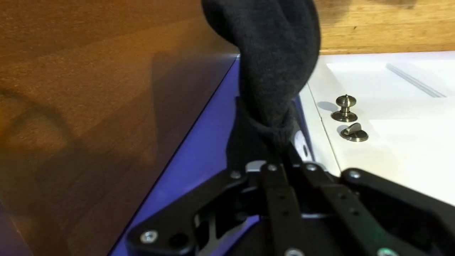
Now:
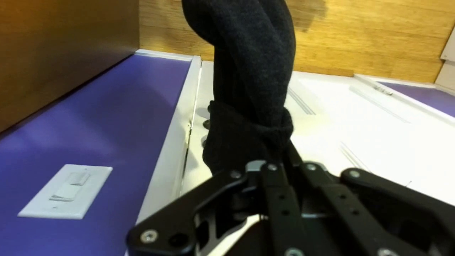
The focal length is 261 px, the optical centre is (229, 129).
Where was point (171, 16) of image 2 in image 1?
hidden
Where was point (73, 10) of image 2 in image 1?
[208, 32]
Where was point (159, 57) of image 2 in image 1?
hidden
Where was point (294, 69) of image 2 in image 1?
[398, 52]
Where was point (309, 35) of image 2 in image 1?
[416, 11]
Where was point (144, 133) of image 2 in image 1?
hidden
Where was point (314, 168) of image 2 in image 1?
on the gripper
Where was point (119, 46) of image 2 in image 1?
[229, 55]
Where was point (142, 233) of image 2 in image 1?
on the gripper
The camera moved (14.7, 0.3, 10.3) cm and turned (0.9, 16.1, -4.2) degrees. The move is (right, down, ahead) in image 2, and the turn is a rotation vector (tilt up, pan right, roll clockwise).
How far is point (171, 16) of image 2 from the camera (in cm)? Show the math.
Same point in image 1: hidden, so can't triangulate
Depth ≈ 137.8 cm
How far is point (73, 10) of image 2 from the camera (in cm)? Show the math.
Same point in image 1: (208, 32)
Lens distortion: small
Without the rotation = (208, 32) rotated by (-0.9, -16.1, 4.2) degrees = (139, 27)
Shift in x = 139 - 73 = 66 px
Pixels from centre = 139 - 229 = -90 px
Depth = (focal length * move right - pixels from centre * move ahead) / shift = (261 * 14.7 - (-90) * 10.3) / 66 = (3836.7 - (-927)) / 66 = 4763.7 / 66 = 72.2 cm
